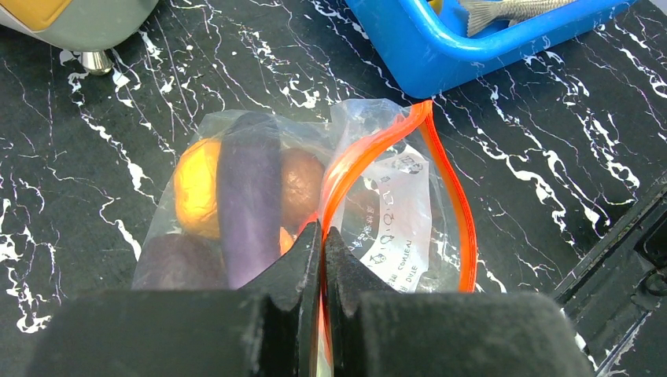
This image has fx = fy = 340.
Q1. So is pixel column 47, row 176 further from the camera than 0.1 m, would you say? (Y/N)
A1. Y

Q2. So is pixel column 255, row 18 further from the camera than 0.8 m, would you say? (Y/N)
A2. N

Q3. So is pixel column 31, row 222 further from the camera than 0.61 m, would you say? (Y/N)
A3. N

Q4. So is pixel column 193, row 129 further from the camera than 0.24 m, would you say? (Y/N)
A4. Y

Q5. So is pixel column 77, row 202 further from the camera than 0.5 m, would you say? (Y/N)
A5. N

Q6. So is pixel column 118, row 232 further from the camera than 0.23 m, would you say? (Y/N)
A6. Y

